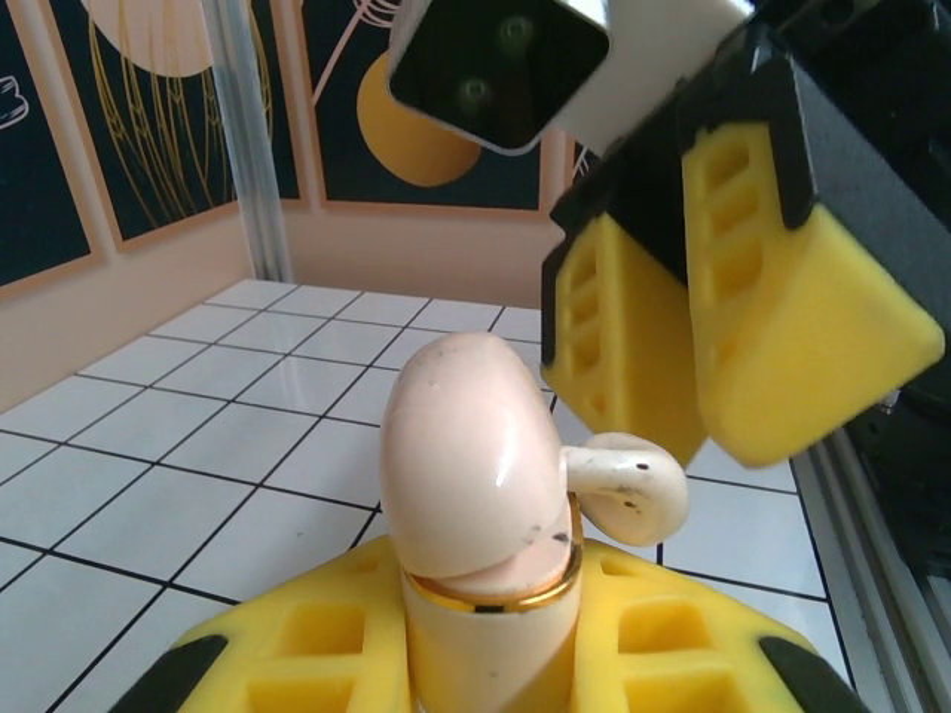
The estimated width of the lid @ (473, 489) is 2.2 centimetres.
The lid @ (473, 489) is at a depth of 5.9 centimetres.
From the viewpoint of this photo, the cream-white earbud is 7.6 centimetres away.
